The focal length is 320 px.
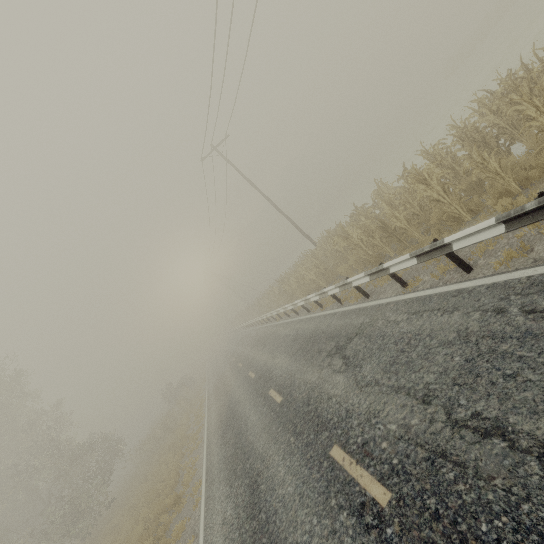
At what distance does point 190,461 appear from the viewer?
1524cm

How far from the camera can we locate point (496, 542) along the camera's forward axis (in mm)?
2590

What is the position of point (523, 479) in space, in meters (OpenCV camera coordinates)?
(2.12, 1.75, 2.75)

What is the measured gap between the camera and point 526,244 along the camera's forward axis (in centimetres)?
541

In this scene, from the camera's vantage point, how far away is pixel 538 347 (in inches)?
141

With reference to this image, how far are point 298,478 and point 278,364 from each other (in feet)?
23.1

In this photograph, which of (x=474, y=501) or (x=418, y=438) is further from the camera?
(x=418, y=438)

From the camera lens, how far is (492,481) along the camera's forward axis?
2.94m

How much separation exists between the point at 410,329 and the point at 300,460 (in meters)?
3.24

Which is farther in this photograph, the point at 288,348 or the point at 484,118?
the point at 288,348

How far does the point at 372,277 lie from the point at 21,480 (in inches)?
1146

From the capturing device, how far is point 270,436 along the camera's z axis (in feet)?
26.8

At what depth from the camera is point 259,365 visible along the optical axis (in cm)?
1581

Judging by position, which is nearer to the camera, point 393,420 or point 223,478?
point 393,420

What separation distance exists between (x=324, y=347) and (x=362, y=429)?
4.46 m

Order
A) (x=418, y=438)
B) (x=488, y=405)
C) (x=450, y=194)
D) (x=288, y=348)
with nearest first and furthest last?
1. (x=488, y=405)
2. (x=418, y=438)
3. (x=450, y=194)
4. (x=288, y=348)

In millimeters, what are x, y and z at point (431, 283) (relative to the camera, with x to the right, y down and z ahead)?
(3538, 257, 7175)

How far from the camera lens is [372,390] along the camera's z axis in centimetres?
568

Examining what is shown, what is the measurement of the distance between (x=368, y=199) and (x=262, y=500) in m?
31.7

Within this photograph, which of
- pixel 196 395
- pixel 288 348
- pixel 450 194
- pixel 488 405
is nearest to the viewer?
pixel 488 405
